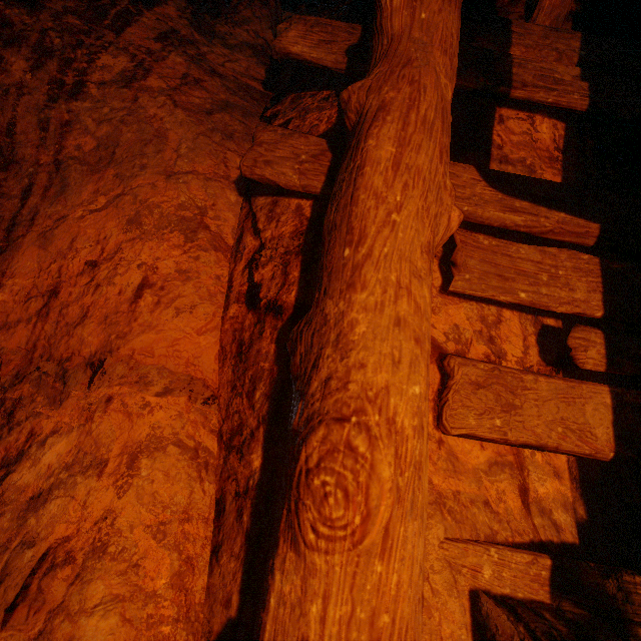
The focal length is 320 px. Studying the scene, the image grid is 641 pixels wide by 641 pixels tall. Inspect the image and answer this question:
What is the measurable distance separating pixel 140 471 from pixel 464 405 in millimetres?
1025

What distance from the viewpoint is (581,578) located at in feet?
2.88

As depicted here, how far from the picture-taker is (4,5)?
1649 mm

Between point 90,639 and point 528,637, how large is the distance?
1090 millimetres

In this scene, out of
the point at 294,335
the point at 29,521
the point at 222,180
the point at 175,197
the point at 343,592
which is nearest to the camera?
the point at 343,592

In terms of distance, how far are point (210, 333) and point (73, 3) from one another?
2.06 m

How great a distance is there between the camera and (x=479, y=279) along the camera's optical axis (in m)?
1.15

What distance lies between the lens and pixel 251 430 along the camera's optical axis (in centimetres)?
108

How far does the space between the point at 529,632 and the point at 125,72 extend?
8.96ft

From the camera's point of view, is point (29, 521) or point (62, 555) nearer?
point (62, 555)

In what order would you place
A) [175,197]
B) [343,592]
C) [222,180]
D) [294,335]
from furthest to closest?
1. [222,180]
2. [175,197]
3. [294,335]
4. [343,592]

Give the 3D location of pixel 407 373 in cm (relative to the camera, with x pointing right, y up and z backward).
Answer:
(18, -11, -67)

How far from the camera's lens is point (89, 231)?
138 centimetres

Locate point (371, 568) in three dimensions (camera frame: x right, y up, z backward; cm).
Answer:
(9, -44, -57)

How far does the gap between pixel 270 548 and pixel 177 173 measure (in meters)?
1.50

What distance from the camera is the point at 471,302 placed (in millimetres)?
1271

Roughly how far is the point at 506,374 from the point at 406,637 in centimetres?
77

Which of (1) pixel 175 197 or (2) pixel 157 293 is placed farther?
(1) pixel 175 197

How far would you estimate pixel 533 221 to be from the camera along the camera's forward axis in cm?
124

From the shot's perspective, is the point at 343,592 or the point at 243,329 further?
the point at 243,329

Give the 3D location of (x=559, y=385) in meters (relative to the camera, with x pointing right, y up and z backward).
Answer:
(0.79, -0.21, -1.06)

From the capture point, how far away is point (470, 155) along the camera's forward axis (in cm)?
153

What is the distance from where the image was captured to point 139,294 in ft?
4.06
